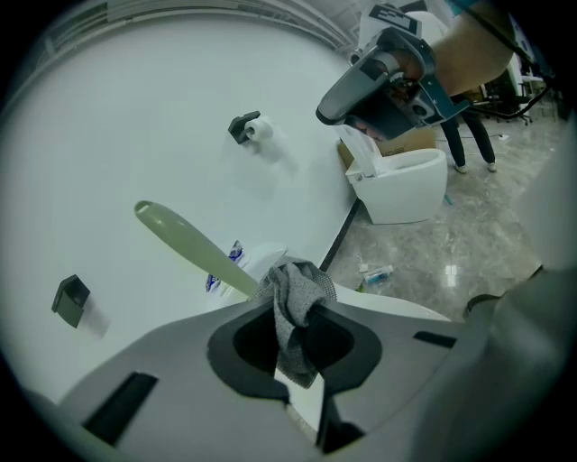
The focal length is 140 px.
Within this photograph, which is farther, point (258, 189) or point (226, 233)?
point (258, 189)

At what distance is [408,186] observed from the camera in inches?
26.60

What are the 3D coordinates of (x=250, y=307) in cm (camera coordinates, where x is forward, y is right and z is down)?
(8.4, -2.7, 5.3)

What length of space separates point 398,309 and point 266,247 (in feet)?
1.323

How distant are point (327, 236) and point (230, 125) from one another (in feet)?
3.094

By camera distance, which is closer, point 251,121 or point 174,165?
point 174,165

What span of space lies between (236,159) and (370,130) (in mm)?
640

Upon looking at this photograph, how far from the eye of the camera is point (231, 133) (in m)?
0.576

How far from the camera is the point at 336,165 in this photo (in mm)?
1134

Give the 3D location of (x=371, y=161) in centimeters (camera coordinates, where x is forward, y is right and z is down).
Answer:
(72.5, 52.0, -42.7)

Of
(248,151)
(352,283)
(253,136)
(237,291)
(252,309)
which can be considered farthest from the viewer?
(352,283)

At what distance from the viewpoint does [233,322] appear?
0.065 meters

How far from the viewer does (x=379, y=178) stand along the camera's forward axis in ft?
2.472

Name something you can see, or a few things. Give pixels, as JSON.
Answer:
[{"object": "cloth", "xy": [293, 299]}, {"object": "brush", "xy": [185, 244]}]

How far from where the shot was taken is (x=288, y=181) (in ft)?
2.636

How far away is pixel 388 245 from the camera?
2.730 feet

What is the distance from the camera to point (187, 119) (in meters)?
0.444

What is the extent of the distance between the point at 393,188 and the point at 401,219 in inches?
11.08
